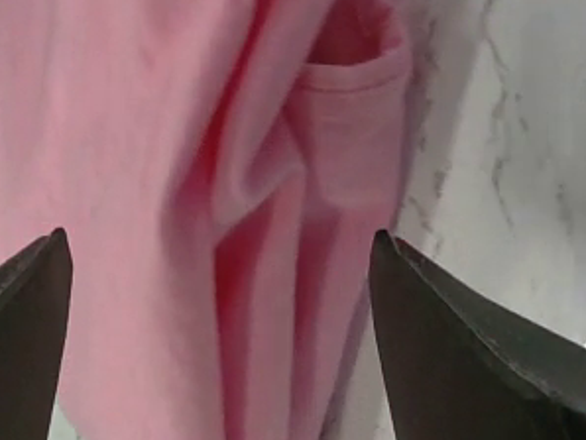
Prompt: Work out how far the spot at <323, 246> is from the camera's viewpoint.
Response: Approximately 7.5 in.

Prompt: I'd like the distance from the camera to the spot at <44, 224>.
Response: About 11.3 in from the camera.

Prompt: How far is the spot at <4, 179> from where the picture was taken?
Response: Roughly 12.9 in from the viewpoint.

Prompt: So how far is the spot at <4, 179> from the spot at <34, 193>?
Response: Estimated: 1.6 in.

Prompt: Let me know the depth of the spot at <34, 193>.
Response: Depth: 11.7 in.

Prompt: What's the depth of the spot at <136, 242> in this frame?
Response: The spot at <136, 242> sits about 7.4 in away.

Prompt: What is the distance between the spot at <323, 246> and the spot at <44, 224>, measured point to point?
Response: It's about 5.5 in.

